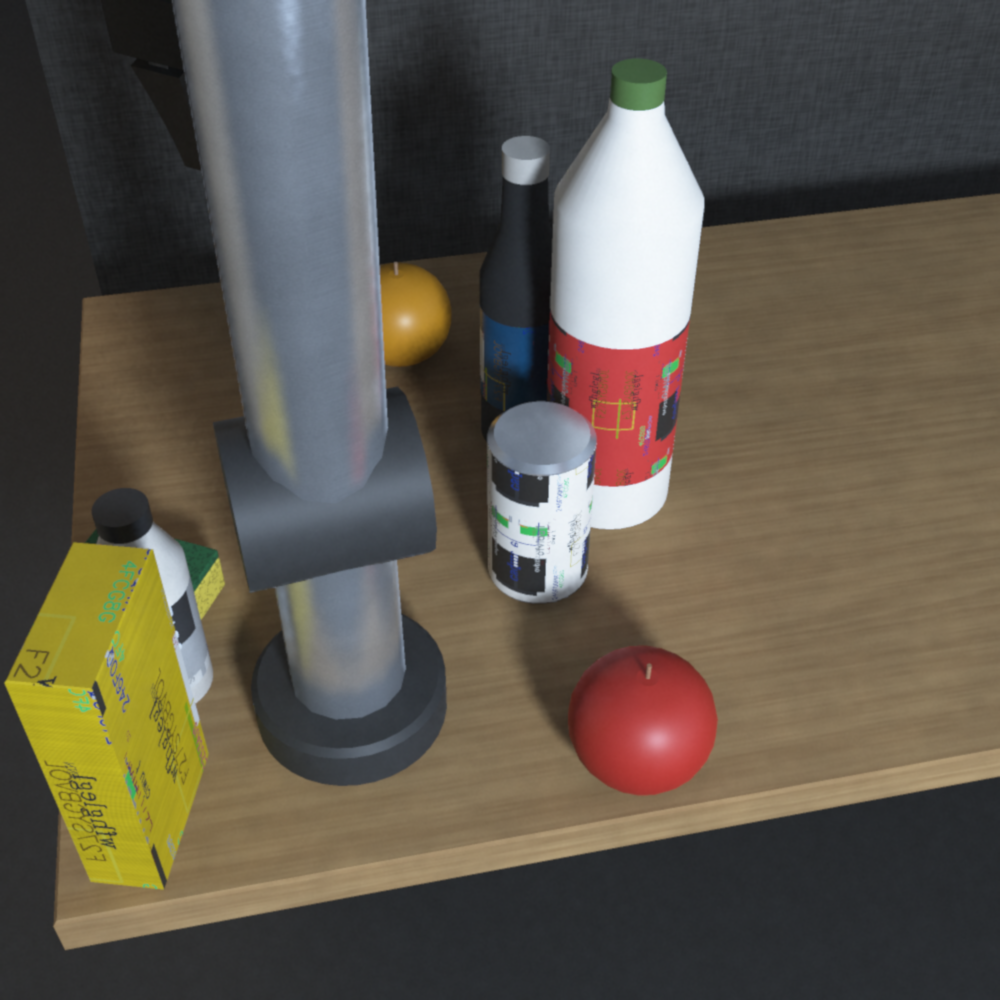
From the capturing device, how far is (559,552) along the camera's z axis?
2.621 ft

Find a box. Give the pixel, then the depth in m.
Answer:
(112, 713), 0.592 m

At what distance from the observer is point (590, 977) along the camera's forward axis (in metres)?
1.364

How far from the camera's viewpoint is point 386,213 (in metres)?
1.276

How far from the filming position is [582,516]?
79.1 cm

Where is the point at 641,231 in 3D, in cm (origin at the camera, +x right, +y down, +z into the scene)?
(8.0, -15.1, 72.1)

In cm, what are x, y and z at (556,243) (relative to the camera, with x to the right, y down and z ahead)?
(3.4, -15.2, 76.1)

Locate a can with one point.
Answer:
(540,500)

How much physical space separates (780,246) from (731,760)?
0.553 meters

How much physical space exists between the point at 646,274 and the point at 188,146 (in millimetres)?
308

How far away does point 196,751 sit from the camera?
725mm

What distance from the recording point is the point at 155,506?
899 mm

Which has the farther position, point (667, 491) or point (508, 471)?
point (667, 491)

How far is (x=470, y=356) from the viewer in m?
1.022

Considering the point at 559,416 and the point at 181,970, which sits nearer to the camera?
the point at 559,416

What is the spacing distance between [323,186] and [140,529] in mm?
279

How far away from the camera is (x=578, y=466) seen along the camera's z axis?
0.756 meters

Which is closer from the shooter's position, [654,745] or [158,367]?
[654,745]

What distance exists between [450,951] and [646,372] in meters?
0.833
